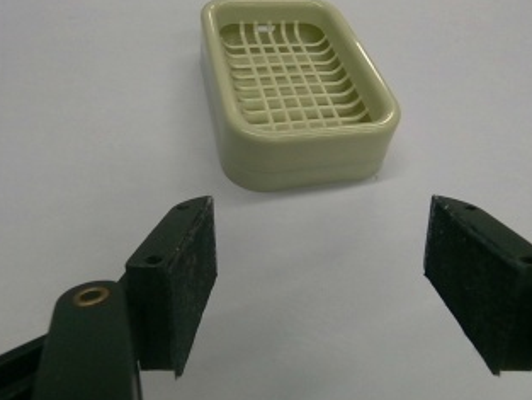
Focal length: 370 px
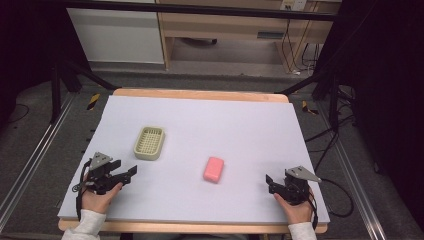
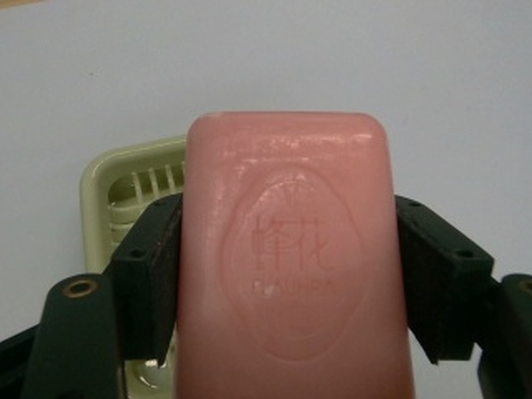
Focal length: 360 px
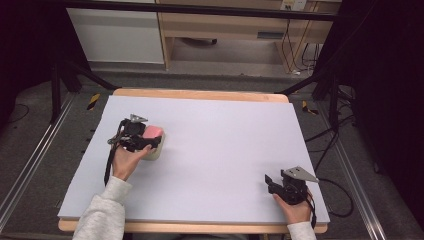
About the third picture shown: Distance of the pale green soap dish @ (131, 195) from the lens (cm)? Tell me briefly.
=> I'd say 18.8 centimeters.
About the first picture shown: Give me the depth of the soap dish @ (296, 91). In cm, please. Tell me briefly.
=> 20.4 centimeters, roughly.
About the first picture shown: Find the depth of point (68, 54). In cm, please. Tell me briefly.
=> Its depth is about 22.8 centimeters.
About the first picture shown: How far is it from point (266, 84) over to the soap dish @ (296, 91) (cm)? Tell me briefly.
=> Roughly 1.7 centimeters in a straight line.
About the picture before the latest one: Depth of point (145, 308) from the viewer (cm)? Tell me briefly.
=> About 6.7 centimeters.
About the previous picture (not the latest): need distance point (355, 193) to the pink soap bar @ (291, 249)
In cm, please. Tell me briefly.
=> The distance is about 2.0 centimeters.
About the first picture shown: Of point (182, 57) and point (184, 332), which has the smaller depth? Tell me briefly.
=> Point (184, 332) is closer to the camera.
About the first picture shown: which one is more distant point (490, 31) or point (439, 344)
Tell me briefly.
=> The more distant is point (490, 31).
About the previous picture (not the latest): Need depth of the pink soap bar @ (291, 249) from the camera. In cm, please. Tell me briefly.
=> Close to 7.9 centimeters.
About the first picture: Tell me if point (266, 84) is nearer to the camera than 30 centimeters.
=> yes
